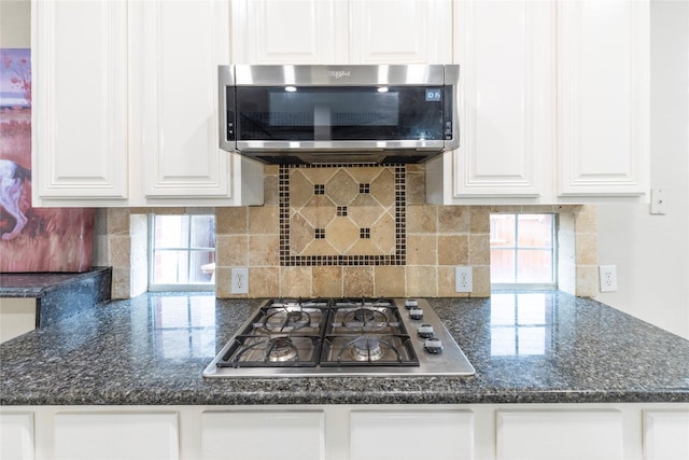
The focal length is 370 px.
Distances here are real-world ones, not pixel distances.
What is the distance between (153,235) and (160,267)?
161mm

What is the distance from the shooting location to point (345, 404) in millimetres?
875

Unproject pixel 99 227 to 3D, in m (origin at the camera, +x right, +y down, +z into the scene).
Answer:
(-1.10, -0.01, 1.65)

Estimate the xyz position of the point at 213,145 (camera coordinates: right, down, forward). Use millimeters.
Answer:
(-462, -297, 1298)

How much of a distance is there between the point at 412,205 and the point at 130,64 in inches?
47.5

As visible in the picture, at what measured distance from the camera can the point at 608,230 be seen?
5.43 ft

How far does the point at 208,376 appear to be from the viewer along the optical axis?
35.8 inches

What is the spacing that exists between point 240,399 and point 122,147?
100 cm

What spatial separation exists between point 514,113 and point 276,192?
0.99m

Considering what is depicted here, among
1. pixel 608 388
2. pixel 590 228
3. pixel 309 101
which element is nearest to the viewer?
pixel 608 388

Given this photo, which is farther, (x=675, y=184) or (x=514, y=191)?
(x=675, y=184)

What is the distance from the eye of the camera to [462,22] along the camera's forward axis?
4.20ft

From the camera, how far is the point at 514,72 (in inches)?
50.6

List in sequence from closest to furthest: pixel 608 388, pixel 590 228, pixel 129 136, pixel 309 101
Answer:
pixel 608 388 → pixel 309 101 → pixel 129 136 → pixel 590 228

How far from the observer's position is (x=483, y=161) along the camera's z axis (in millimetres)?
1297

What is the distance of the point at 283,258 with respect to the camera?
163 centimetres

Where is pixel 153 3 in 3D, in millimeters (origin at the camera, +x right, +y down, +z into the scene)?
(-671, -794, 1289)

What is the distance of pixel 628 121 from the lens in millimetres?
1279

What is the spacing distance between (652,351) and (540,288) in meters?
0.69

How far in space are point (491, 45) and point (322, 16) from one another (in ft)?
1.97

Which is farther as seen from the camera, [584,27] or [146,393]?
[584,27]

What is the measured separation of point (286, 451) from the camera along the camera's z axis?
893mm
